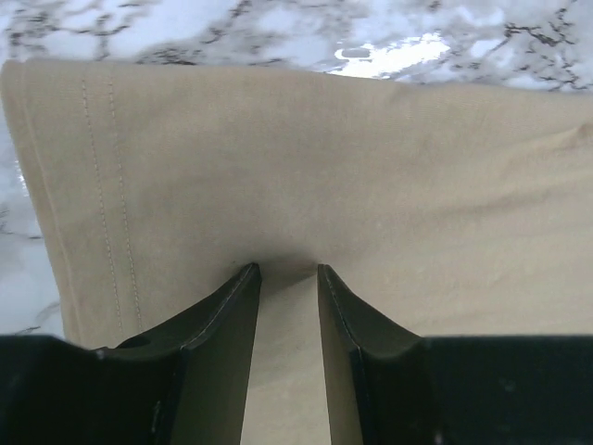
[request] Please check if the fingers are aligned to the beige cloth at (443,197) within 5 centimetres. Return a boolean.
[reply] false
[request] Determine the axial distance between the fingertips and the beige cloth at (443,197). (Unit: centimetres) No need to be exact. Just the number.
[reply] 3
